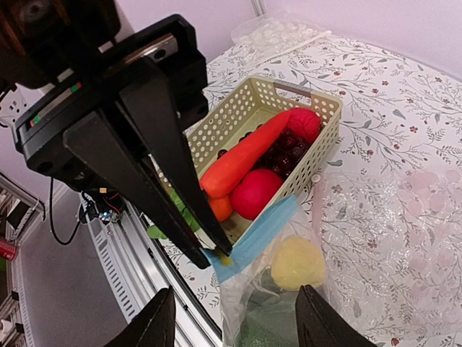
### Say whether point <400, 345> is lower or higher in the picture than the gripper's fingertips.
Lower.

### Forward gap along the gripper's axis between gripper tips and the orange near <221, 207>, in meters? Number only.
0.236

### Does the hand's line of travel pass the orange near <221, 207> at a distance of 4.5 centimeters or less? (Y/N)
N.

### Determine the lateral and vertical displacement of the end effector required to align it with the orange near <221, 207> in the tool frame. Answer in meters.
left: 0.015, down: 0.109

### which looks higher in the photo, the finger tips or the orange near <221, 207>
The orange near <221, 207>.

